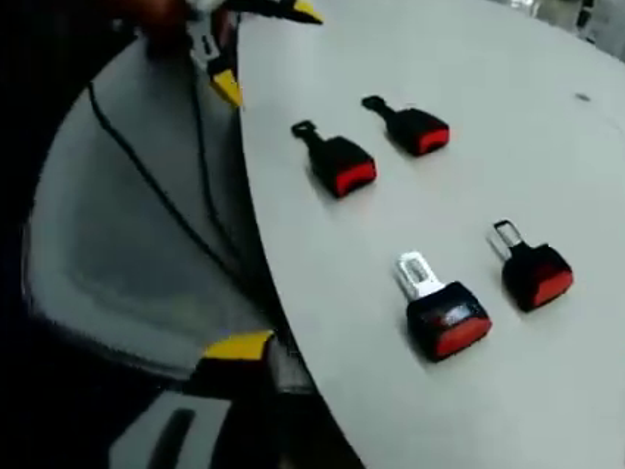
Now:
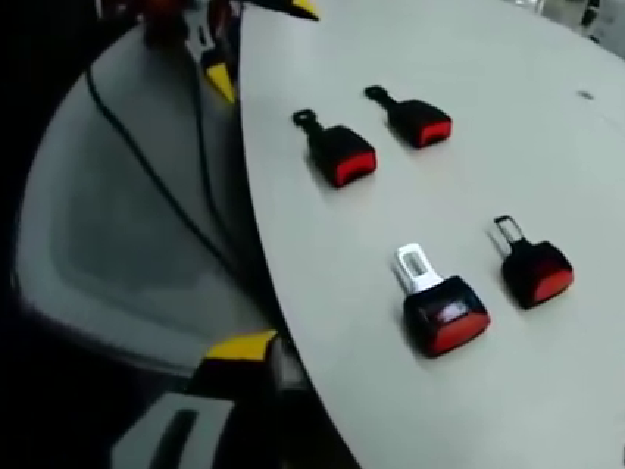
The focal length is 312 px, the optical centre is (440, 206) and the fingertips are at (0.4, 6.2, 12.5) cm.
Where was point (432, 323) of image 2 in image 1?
[434, 327]
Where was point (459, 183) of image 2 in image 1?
[459, 188]
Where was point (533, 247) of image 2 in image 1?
[532, 251]
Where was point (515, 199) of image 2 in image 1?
[513, 201]
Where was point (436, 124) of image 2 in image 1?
[434, 132]
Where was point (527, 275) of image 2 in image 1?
[527, 279]
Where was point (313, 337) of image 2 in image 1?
[318, 344]
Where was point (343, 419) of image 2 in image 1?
[348, 423]
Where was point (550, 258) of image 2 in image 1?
[550, 260]
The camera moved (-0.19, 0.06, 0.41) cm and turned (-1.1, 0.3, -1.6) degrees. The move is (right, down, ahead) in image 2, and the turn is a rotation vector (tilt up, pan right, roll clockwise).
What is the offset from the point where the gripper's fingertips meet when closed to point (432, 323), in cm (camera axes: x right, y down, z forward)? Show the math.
Match in image 1: (434, 327)
Lens distortion: small
Without the rotation = (434, 327) rotated by (1.1, -0.3, 1.6) degrees = (429, 320)
Shift in x = 429 − 432 = -3 px, too small to triangulate
Estimated depth ≈ 19.4 cm
Right of the camera ≈ -0.5 cm
Down from the camera ≈ 7.6 cm
Offset = (right, down, depth) − fingertips = (-0.5, 7.6, 19.4) − (0.4, 6.2, 12.5) = (-0.9, 1.4, 6.9) cm
Would closing now pinch that exact spot? no
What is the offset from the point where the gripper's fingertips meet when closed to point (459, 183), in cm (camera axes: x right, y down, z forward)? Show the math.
Match in image 1: (459, 188)
Lens distortion: small
Without the rotation = (459, 188) rotated by (1.1, -0.3, 1.6) degrees = (458, 183)
Shift in x = 458 − 459 = -1 px, too small to triangulate
Estimated depth ≈ 32.1 cm
Right of the camera = (x − centre x) × depth ÷ focal length = (459 − 440) × 32.1 ÷ 312 = 2.0 cm
Down from the camera = (y − centre y) × depth ÷ focal length = (183 − 206) × 32.1 ÷ 312 = -2.4 cm
Offset = (right, down, depth) − fingertips = (2.0, -2.4, 32.1) − (0.4, 6.2, 12.5) = (1.6, -8.6, 19.6) cm
Would closing now pinch that exact spot? no
